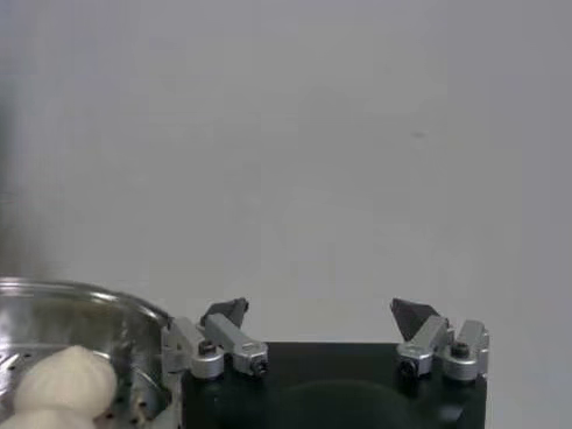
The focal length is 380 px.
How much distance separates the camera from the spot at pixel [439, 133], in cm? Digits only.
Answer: 40.4
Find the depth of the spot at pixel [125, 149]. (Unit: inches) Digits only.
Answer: 28.4
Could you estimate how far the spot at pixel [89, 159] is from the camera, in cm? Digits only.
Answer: 79.0
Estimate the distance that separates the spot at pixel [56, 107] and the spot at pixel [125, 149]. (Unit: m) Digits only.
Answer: 0.287
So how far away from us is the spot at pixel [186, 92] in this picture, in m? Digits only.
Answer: 0.633
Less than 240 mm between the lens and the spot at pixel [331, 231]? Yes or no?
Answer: no
